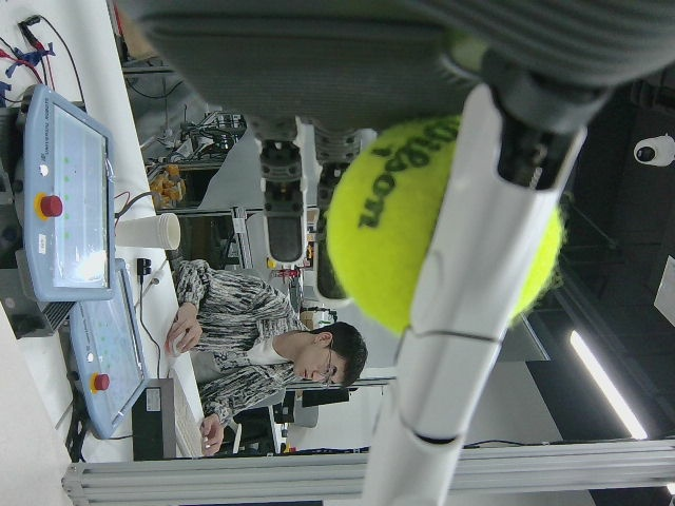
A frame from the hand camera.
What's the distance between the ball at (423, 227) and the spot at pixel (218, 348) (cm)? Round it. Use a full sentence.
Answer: The Euclidean distance from the ball at (423, 227) to the spot at pixel (218, 348) measures 171 centimeters.
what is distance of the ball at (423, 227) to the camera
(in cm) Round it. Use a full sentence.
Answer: From the lens, the ball at (423, 227) is about 13 centimeters away.
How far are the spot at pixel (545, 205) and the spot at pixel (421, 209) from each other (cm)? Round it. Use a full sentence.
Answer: A string stretched from the spot at pixel (545, 205) to the spot at pixel (421, 209) would measure 4 centimeters.
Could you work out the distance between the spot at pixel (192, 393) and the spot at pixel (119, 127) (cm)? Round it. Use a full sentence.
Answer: Between the spot at pixel (192, 393) and the spot at pixel (119, 127), the distance is 83 centimeters.
